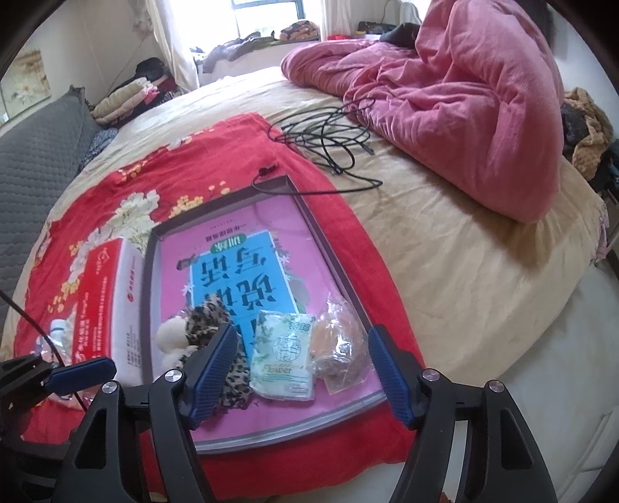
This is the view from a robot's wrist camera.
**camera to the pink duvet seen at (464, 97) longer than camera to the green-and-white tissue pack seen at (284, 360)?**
yep

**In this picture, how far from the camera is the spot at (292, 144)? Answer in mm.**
approximately 456 mm

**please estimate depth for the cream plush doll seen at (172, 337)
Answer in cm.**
approximately 19.5 cm

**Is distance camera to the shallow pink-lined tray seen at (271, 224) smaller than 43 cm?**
yep

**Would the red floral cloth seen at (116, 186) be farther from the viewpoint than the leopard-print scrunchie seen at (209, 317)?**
yep

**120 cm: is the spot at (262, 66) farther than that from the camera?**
yep

